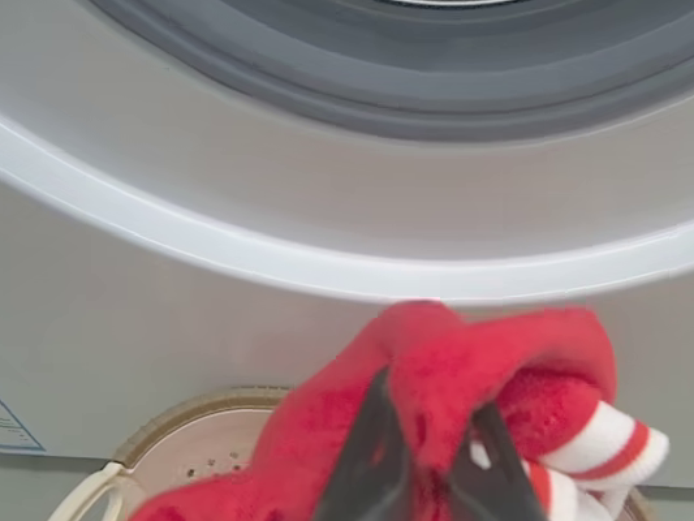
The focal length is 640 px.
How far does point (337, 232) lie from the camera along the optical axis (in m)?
0.290

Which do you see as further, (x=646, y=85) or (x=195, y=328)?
(x=195, y=328)

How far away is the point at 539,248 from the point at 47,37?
21.1cm

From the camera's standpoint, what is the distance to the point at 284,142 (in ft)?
0.856

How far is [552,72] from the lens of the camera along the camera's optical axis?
8.98 inches

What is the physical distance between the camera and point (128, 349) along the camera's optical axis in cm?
33.6

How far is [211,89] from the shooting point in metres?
0.248

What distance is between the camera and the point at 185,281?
0.293m

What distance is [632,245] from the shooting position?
27.8 centimetres

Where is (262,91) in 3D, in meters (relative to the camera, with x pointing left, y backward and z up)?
(0.030, -0.242, 0.060)

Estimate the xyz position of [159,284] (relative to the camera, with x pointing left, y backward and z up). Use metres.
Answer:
(0.083, -0.295, -0.012)

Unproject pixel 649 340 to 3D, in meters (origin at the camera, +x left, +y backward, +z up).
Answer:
(-0.156, -0.309, -0.042)

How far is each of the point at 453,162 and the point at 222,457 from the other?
0.212 meters

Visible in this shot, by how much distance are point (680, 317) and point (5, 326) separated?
33.2 cm

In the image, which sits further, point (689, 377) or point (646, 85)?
point (689, 377)

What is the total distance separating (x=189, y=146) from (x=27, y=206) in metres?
0.067

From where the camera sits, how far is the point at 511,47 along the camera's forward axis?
0.239m

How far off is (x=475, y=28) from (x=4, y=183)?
189mm

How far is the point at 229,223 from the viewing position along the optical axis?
0.948 ft

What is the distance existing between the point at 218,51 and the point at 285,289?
0.349ft
